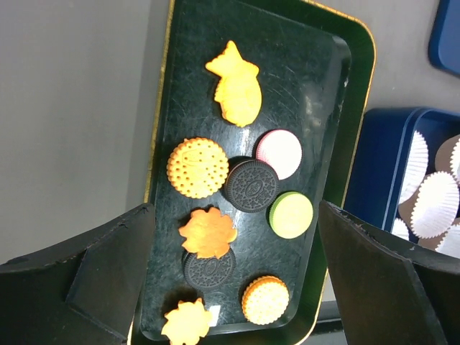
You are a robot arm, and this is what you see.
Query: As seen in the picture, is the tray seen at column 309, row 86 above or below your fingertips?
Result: Above.
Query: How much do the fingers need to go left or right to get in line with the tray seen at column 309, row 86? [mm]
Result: Right: 66 millimeters.
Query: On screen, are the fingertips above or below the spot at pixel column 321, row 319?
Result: Above.
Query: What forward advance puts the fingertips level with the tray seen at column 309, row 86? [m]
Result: 0.143 meters.
